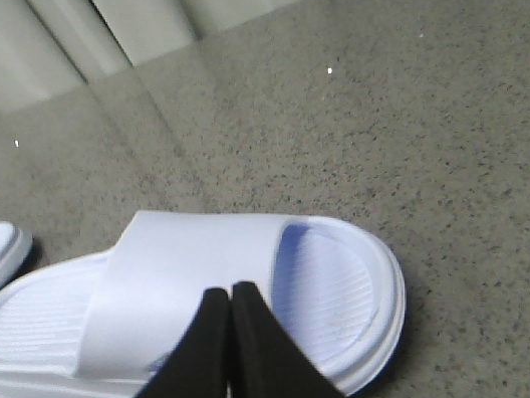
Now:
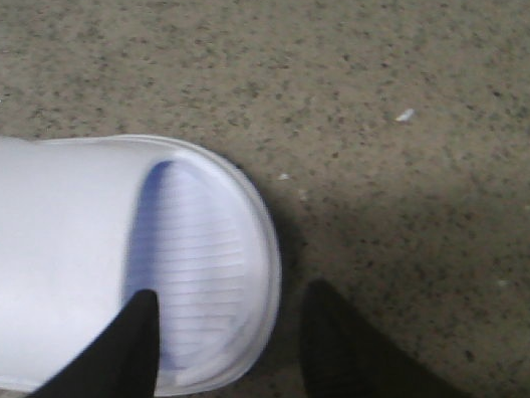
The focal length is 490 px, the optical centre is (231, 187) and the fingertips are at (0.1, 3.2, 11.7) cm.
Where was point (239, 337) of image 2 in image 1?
[369, 328]
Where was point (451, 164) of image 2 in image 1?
out of view
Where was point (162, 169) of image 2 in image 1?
[299, 236]
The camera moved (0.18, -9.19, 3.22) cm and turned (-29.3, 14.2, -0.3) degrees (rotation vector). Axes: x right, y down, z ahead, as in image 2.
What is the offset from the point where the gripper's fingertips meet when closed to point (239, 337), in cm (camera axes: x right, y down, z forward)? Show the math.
Match in image 1: (369, 328)
Lens distortion: small
Without the rotation = (369, 328) rotated by (29.3, -14.2, 0.3) degrees = (241, 70)
Shift in y = 70 - 337 = -267 px
Pixels from centre = 70 - 187 = -117 px
Depth = (focal length × move down - pixels from centre × move ahead) / shift = (490 × (-9.19) - (-117) × 3.22) / (-267) = (-4503.1 - (-376.74)) / (-267) = -4126.36 / (-267) = 15.5 cm
Right of the camera = (x - centre x) × depth / focal length = (239 - 231) × 15.5 / 490 = 0.3 cm
Down from the camera = (y - centre y) × depth / focal length = (337 - 187) × 15.5 / 490 = 4.7 cm
From the fingertips = (right, down, depth) - fingertips = (0.3, 4.7, 15.5) - (0.1, 3.2, 11.7) = (0.2, 1.5, 3.8) cm
Is that point where the fingertips would close? no
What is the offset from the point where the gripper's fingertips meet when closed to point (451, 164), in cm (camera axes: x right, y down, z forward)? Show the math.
Match in image 1: out of view, so can't triangulate
Estimated depth ≈ 19.1 cm
Right of the camera = (x - centre x) × depth / focal length = (451 - 231) × 19.1 / 490 = 8.6 cm
Down from the camera = (y - centre y) × depth / focal length = (164 - 187) × 19.1 / 490 = -0.9 cm
From the fingertips = (right, down, depth) - fingertips = (8.6, -0.9, 19.1) - (0.1, 3.2, 11.7) = (8.5, -4.1, 7.4) cm
Is that point where the fingertips would close? no
